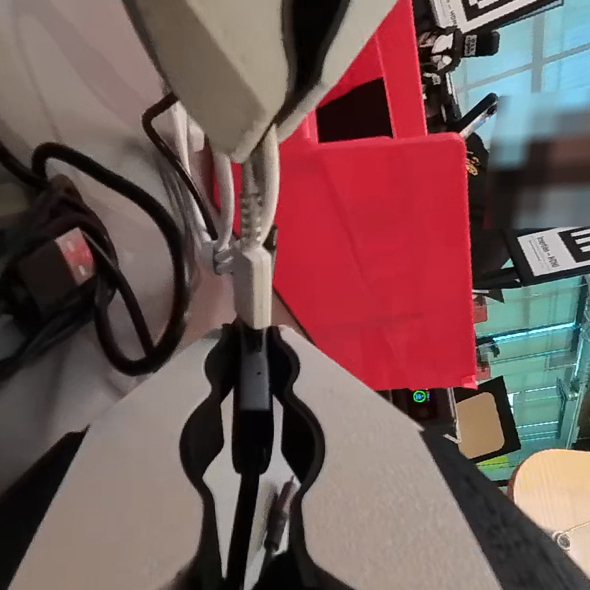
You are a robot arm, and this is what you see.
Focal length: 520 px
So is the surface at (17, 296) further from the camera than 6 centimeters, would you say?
Yes.
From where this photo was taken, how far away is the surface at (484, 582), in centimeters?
6.5
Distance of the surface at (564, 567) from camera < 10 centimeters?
Yes.
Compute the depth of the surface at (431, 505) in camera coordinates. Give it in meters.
0.077
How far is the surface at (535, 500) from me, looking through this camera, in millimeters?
364
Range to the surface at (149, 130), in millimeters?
186
